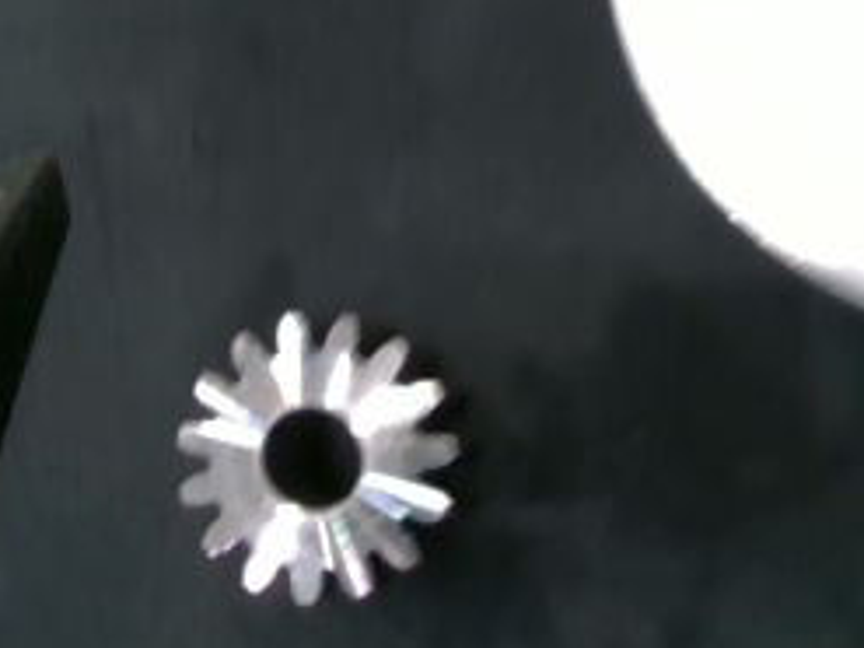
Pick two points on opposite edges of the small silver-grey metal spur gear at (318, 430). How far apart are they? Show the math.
Real size ~ 4.0 cm
Opposite edges: (307, 604), (325, 335)
Apparent size = sqrt((325 - 307)**2 + (604 - 335)**2) = 270 px
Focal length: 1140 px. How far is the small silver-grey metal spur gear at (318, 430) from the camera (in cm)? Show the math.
Distance = focal length * real size / apparent size = 1140 * 4.0 / 270 = 16.9 cm
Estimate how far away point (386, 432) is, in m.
0.167
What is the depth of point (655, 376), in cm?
18.5
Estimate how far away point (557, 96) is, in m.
0.193
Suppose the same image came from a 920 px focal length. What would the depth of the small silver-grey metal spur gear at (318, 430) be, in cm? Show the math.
Distance = focal length * real size / apparent size = 920 * 4.0 / 270 = 13.6 cm
